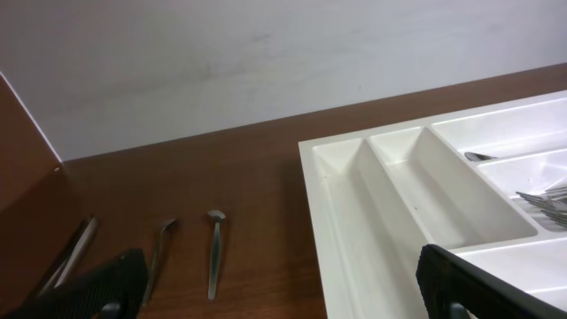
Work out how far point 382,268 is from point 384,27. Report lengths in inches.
Roughly 17.8 inches in a straight line.
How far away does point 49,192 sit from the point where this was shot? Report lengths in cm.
The camera is 54.8 centimetres from point 49,192.
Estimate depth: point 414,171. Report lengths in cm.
38.8 centimetres from the camera.
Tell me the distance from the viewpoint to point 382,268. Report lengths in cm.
Around 28.0 centimetres.
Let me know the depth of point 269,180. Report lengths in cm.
I'd estimate 43.7 centimetres.
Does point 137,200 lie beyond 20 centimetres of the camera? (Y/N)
Y
